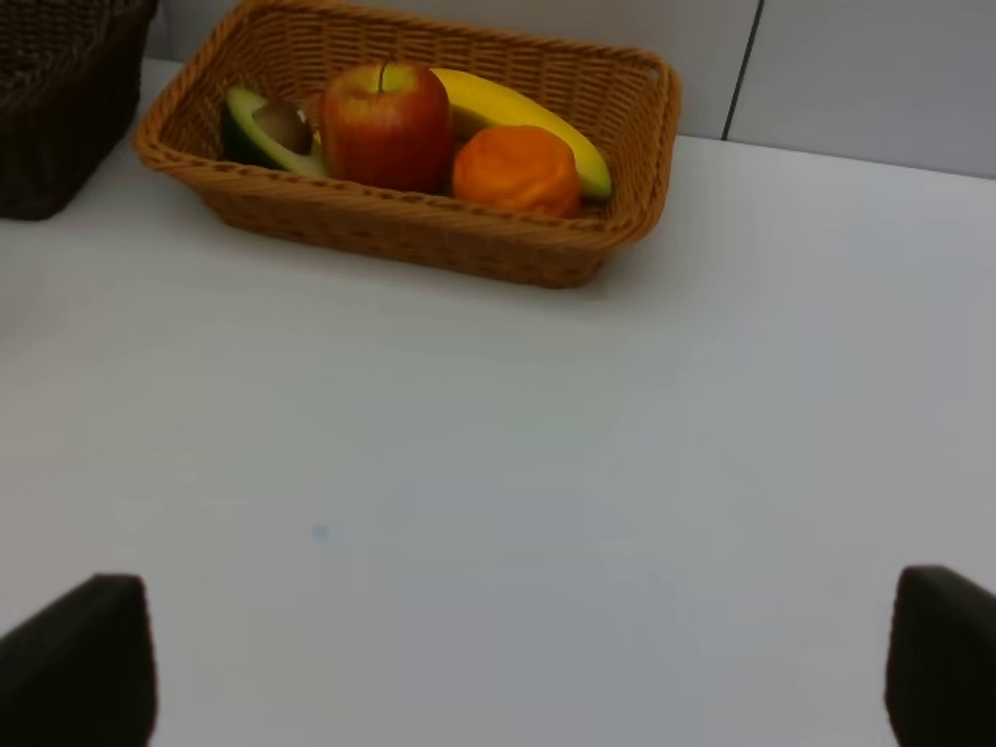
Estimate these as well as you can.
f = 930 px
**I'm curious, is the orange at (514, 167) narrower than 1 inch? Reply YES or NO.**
NO

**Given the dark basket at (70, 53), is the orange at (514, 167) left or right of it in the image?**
Right

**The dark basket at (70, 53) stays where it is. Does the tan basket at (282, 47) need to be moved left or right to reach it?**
Left

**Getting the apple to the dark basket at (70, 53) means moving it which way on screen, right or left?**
Left

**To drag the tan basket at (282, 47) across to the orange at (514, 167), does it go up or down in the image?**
Down

